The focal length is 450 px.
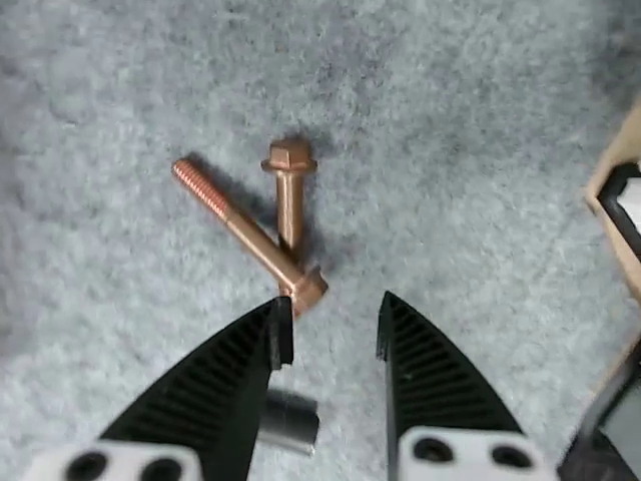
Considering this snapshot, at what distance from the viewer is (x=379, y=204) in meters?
0.17

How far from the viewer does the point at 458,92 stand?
159 mm

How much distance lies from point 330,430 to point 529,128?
157 mm

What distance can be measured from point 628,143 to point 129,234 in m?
0.19

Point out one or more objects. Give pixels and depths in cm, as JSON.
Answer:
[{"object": "small grey cylinder", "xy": [290, 420], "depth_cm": 20.8}, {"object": "short bolt", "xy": [288, 195], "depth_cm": 16.2}, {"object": "grey bench", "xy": [481, 151], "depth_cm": 16.6}, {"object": "long bolt", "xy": [244, 229], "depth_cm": 16.5}]

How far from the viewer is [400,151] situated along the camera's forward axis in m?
0.17

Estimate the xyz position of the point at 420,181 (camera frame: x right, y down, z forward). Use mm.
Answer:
(42, -19, 171)

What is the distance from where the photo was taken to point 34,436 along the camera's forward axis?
222mm

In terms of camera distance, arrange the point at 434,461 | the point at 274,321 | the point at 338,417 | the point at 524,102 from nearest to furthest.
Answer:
the point at 434,461 < the point at 274,321 < the point at 524,102 < the point at 338,417

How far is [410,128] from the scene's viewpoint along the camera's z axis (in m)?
0.17

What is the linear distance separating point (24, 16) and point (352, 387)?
194mm

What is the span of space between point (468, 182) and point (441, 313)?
5.6 cm

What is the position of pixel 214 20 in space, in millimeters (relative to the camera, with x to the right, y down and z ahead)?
(-32, -72, 155)

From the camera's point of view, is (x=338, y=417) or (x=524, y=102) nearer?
(x=524, y=102)

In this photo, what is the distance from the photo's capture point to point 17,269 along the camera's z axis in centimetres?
19.1

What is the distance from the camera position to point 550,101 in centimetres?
15.8

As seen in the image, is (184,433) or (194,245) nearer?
(184,433)

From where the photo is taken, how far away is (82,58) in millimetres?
161
